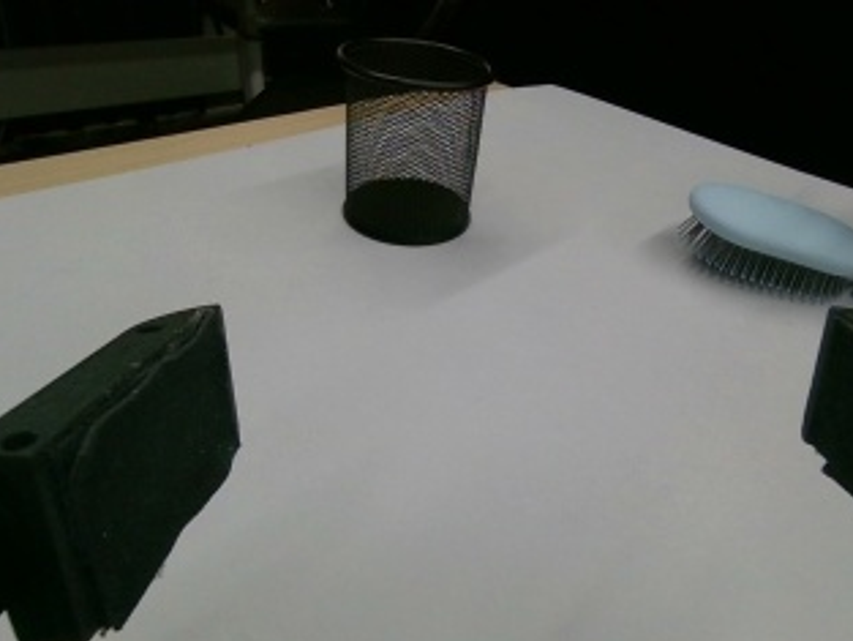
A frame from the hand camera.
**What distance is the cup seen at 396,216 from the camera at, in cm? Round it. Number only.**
35

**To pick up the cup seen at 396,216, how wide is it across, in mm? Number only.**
75

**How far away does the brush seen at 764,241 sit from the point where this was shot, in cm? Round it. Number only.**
36

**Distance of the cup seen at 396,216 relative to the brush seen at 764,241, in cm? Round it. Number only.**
23

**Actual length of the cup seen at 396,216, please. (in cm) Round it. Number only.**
13

